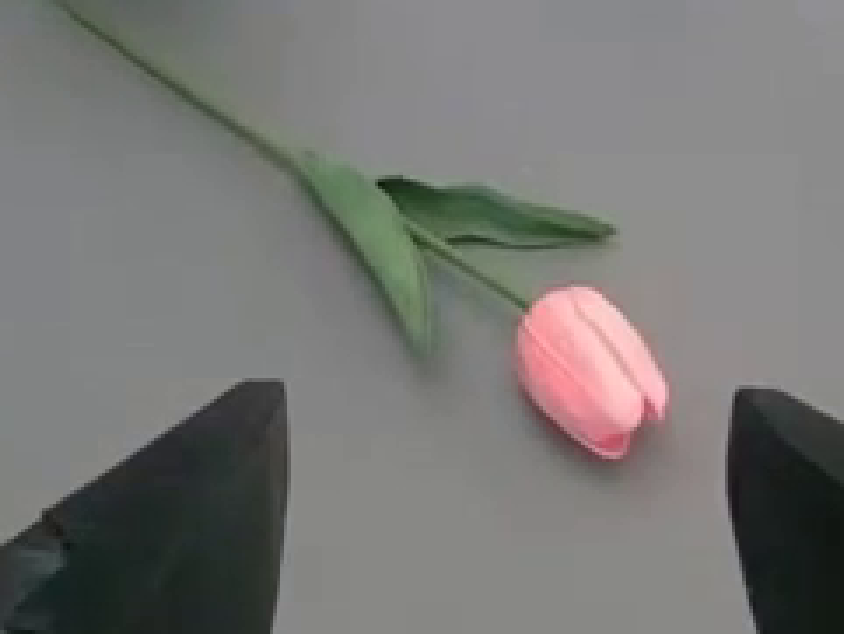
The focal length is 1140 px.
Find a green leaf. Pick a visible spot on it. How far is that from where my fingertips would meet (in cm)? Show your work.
Where the fingertips would meet: pixel (520, 426), depth ≈ 10.9 cm
Green leaf: pixel (464, 211), depth ≈ 36.3 cm
Ahead = object depth − fingertip depth = 36.3 − 10.9 = 25.4 cm
Right of the fingertips ≈ 0.6 cm
Down from the fingertips ≈ -2.5 cm
Distance = √(ahead² + right² + down²) = √(25.4² + 0.6² + (-2.5)²) = 25.5 cm
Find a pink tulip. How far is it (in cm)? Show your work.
Position in the image: (590, 369)
Edge pixels: (528, 308), (642, 422)
Size in pixels = √((642 − 528)² + (422 − 308)²) = 161 px
Actual size ≈ 4.4 cm
Depth = focal length × actual size / size in pixels = 1140 × 4.4 / 161 = 31.2 cm
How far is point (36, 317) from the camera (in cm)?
37.5
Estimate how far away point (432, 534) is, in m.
0.304
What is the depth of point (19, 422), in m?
0.351
